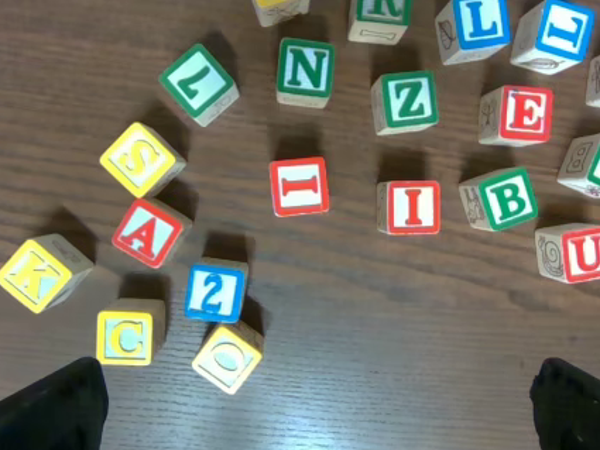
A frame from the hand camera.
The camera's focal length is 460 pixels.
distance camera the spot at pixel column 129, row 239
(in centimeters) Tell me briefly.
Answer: 25.1 cm, roughly.
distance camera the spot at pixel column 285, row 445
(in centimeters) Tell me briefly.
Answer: 29.3 cm, roughly.
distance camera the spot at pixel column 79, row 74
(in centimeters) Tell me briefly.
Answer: 27.3 cm, roughly.
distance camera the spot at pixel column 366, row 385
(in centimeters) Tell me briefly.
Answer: 29.2 cm, roughly.
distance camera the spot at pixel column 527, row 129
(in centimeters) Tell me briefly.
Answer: 25.5 cm, roughly.
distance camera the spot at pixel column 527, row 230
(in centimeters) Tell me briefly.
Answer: 29.0 cm, roughly.
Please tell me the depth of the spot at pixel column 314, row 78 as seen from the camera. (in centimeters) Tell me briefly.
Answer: Roughly 24.9 cm.
